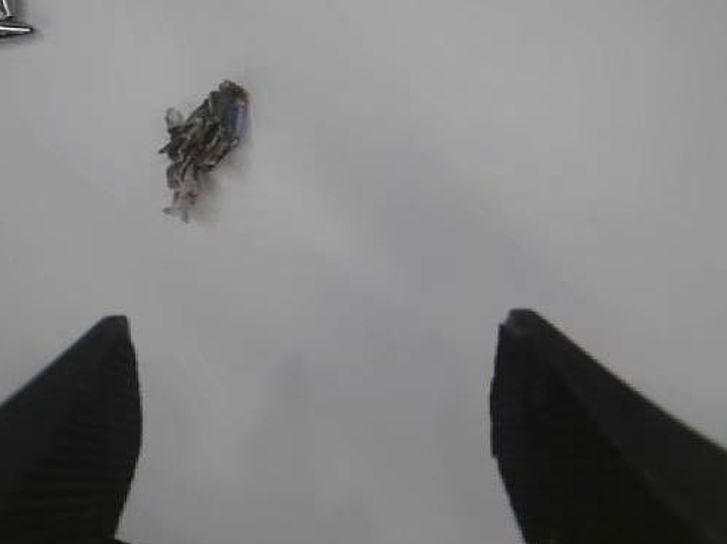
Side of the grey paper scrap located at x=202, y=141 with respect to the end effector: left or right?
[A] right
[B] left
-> B
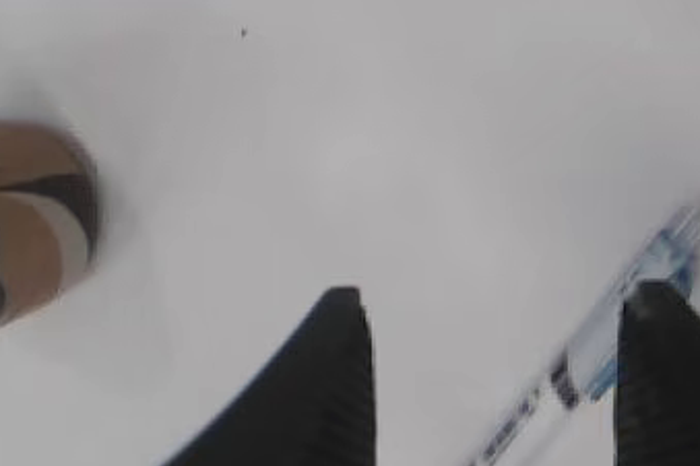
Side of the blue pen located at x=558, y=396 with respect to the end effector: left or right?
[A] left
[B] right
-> B
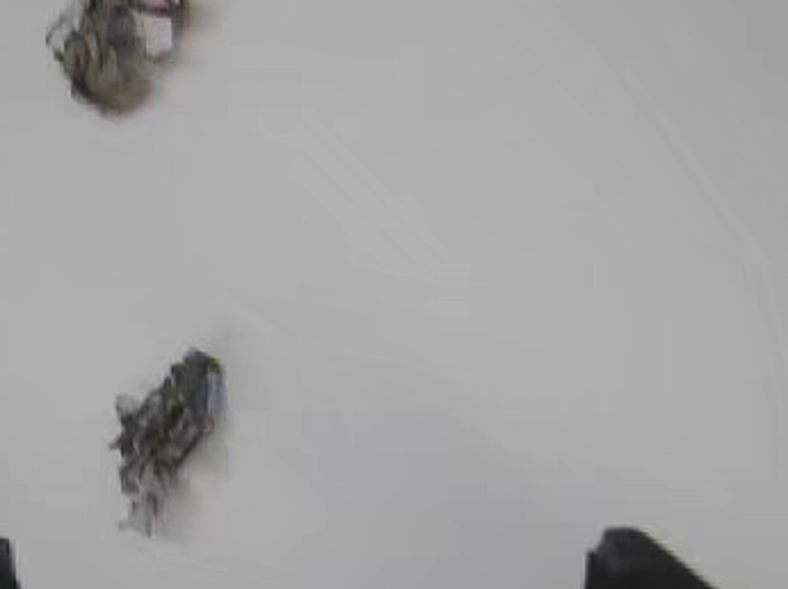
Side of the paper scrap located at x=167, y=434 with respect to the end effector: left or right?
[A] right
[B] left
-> B
